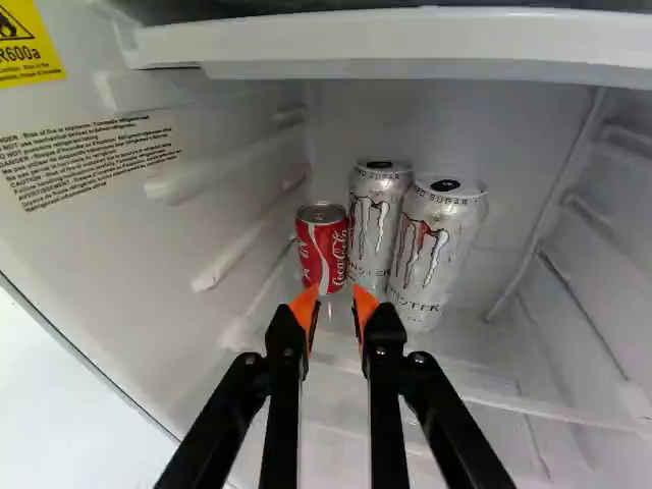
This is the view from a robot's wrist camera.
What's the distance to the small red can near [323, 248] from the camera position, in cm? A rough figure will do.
Roughly 26 centimetres
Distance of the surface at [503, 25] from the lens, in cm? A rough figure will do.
Roughly 9 centimetres
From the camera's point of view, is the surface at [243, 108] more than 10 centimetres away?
Yes
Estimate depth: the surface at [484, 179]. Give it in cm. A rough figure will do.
Roughly 35 centimetres
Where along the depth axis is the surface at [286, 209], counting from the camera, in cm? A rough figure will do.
Roughly 35 centimetres
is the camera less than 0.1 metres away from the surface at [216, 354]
No
